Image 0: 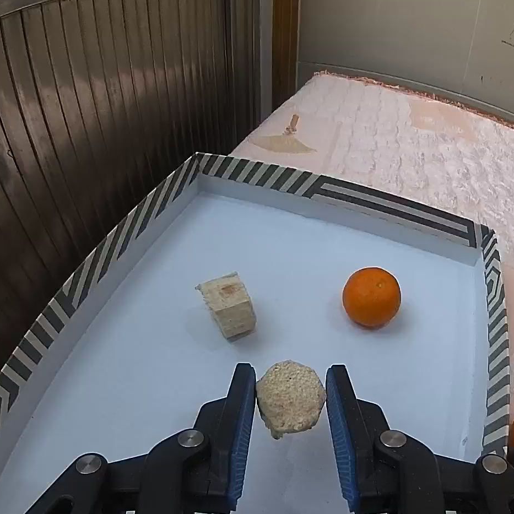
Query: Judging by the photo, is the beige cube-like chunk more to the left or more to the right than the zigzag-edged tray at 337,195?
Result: Left
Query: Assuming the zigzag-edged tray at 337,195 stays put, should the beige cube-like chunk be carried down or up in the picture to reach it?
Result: Up
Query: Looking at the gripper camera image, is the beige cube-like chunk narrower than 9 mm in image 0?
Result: No
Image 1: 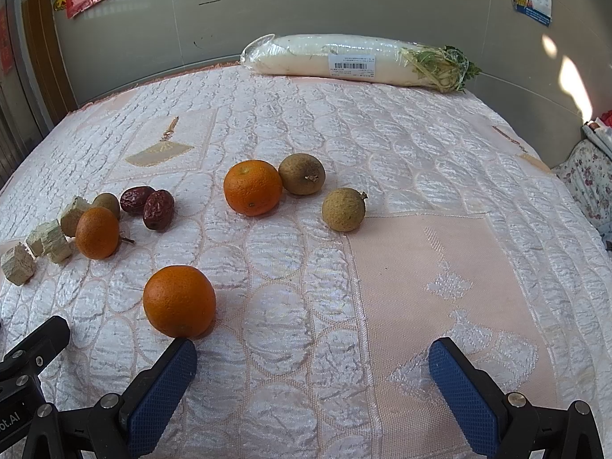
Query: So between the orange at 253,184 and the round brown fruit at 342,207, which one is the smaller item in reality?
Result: The round brown fruit
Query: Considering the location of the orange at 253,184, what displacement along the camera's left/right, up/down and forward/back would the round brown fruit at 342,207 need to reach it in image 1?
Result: 47 mm to the left / 14 mm up / 3 mm forward
